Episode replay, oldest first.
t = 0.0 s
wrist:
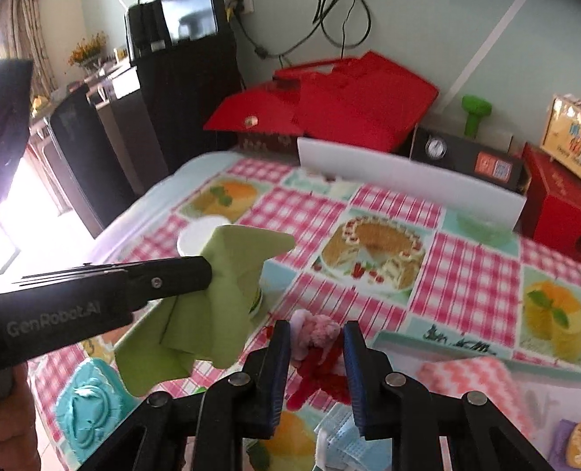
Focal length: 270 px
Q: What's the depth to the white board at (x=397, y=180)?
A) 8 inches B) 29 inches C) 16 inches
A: C
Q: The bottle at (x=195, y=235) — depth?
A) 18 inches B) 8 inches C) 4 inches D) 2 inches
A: B
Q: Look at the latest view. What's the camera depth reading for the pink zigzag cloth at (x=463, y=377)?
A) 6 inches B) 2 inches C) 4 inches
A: A
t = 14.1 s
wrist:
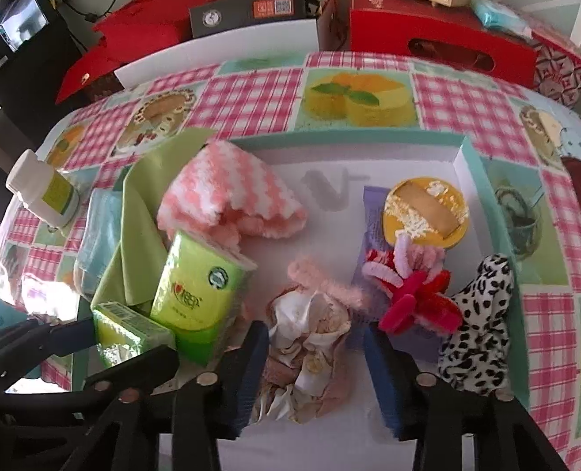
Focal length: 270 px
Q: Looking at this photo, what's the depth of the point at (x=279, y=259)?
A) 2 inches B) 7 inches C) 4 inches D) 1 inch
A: B
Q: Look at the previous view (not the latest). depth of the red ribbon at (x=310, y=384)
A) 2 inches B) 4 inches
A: B
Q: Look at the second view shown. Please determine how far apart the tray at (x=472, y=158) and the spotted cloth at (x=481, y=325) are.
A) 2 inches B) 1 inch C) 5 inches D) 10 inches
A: C
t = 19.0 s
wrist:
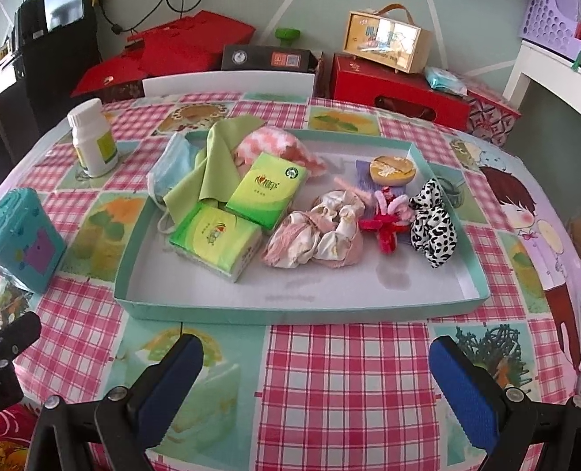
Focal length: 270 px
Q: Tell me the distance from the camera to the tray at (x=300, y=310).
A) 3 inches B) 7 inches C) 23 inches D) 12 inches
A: B
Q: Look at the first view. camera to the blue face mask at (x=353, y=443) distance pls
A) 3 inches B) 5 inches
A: B
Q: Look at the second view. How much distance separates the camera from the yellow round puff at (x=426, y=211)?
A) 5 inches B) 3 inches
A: A
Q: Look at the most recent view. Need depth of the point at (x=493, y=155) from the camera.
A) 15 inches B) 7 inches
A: A
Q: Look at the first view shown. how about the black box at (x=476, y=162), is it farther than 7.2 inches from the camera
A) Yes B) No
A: A
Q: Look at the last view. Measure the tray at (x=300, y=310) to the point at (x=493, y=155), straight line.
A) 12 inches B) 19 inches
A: B
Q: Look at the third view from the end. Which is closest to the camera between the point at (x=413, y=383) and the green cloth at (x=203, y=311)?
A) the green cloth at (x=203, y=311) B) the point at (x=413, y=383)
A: B
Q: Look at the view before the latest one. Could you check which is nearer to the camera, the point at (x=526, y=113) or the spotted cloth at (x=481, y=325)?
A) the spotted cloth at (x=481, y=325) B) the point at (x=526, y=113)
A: A
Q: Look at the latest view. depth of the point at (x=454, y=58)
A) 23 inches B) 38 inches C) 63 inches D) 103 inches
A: A
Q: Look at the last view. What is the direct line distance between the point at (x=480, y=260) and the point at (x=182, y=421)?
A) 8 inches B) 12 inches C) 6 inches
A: B
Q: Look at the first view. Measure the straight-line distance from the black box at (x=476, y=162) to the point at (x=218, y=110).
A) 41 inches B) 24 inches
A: B
